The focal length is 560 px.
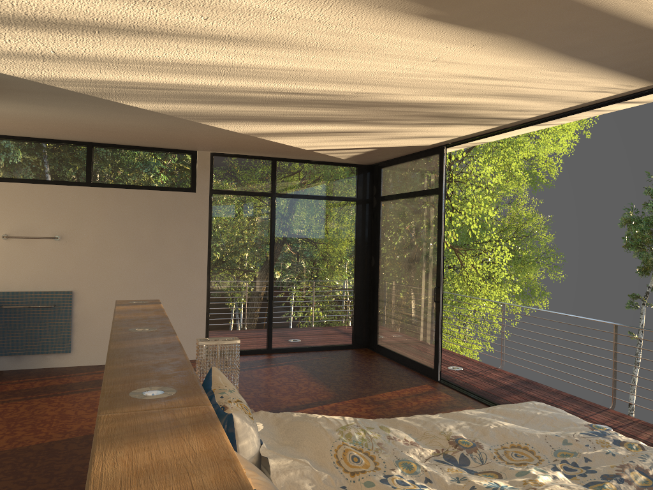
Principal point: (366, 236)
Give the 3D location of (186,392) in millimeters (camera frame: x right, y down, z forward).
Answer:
(-573, 498, 1798)

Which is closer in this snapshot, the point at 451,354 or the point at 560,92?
the point at 560,92

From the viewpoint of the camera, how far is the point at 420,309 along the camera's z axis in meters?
6.32

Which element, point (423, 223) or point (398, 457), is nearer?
point (398, 457)

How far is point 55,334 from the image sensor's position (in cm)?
609

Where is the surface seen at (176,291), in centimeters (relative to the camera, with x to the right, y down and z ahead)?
(-222, 65, 659)

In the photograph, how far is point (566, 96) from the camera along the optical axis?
351cm

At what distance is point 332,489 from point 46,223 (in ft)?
17.8

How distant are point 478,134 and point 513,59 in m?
2.99

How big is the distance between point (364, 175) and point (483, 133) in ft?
8.84

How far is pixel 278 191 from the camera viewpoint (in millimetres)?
7173

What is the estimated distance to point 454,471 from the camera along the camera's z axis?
2.22 metres

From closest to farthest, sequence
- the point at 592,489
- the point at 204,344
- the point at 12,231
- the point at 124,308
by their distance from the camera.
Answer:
1. the point at 592,489
2. the point at 204,344
3. the point at 124,308
4. the point at 12,231

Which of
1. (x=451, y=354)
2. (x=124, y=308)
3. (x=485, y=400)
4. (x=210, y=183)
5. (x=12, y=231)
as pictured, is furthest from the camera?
(x=451, y=354)

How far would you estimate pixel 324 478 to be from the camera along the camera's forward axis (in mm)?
1966

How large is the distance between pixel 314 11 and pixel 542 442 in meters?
2.04

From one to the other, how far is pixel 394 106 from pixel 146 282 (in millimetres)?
4468

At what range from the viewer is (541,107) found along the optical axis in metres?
3.88

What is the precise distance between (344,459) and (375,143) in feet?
10.8

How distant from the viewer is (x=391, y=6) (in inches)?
59.3

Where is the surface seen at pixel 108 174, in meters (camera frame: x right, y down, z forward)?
(-2.92, -0.70, 6.38)

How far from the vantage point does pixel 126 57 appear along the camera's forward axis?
167 centimetres

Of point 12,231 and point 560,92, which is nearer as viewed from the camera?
point 560,92
